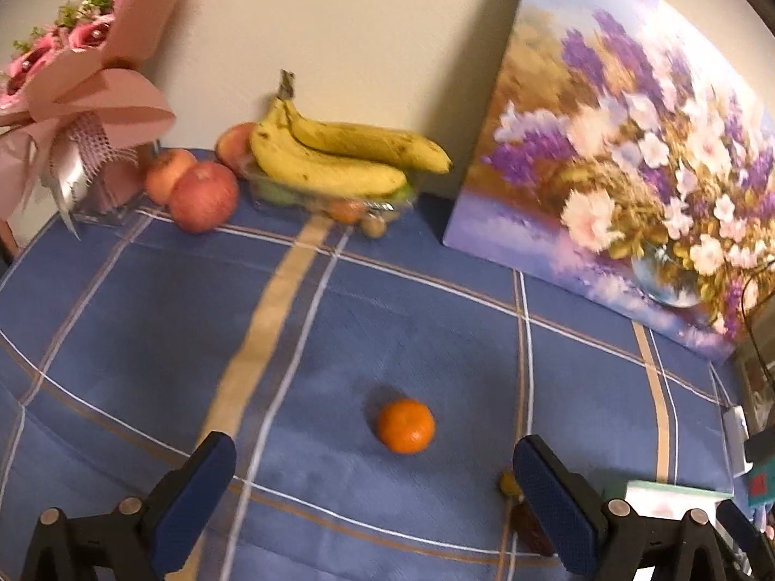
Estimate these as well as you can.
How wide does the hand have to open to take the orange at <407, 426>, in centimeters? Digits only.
3.8
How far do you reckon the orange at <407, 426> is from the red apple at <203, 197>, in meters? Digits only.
0.277
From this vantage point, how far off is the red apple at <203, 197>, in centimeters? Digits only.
27.7
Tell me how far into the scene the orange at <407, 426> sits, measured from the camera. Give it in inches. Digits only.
8.4
